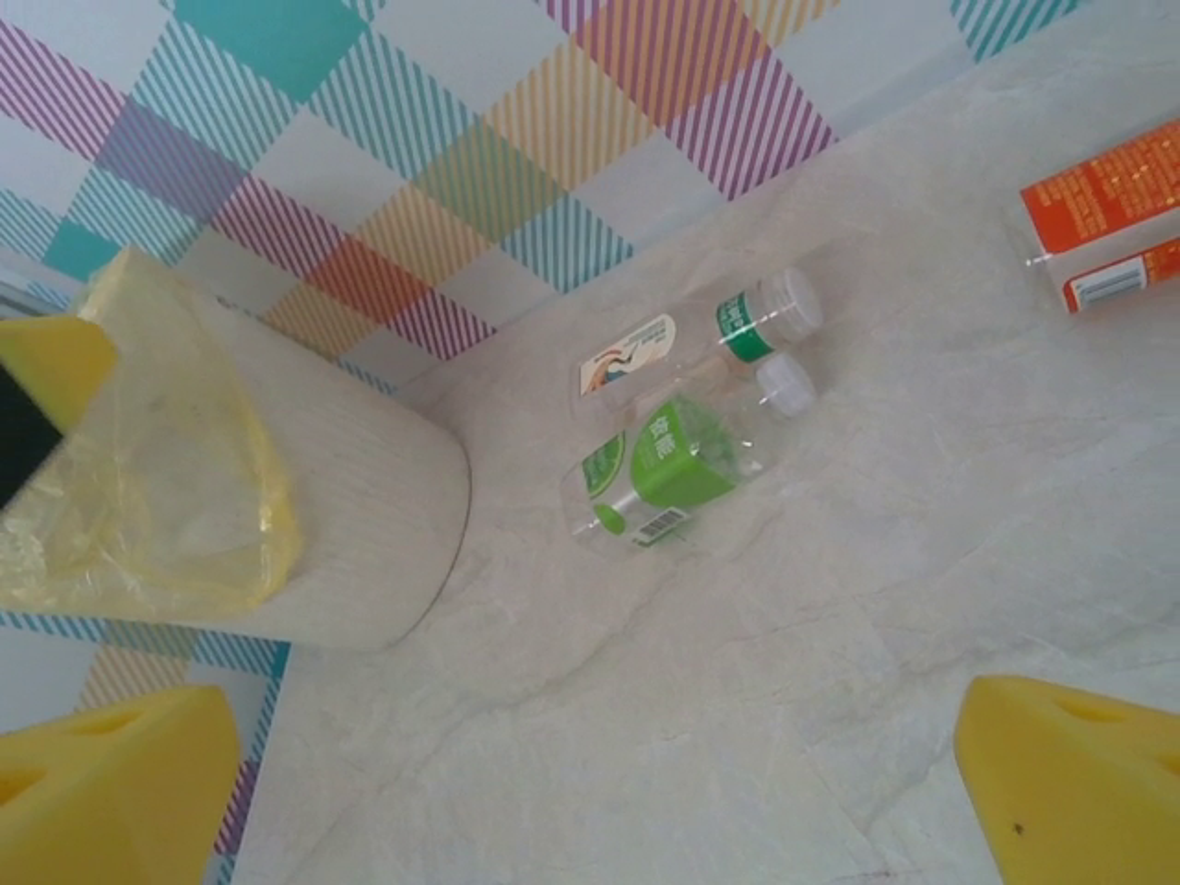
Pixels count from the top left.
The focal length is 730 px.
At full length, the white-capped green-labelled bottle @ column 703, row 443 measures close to 0.17m.
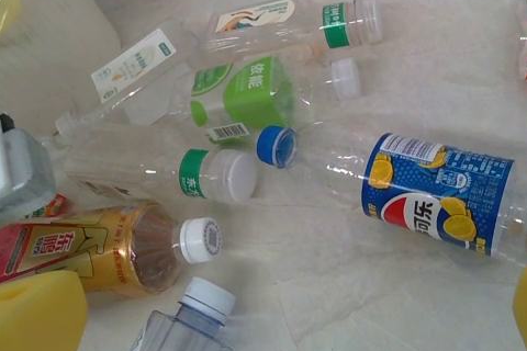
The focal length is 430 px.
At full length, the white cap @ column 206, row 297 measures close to 0.03m.
